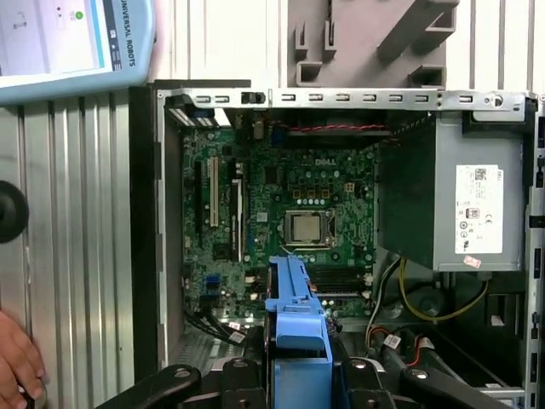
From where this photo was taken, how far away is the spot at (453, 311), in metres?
Around 0.442 m

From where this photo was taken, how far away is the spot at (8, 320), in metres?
Around 0.436 m

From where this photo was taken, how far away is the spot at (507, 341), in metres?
Around 0.331 m

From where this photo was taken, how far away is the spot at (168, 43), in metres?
Around 0.434 m

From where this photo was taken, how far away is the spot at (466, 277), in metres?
Around 0.412 m

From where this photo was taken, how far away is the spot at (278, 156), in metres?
Around 0.428 m

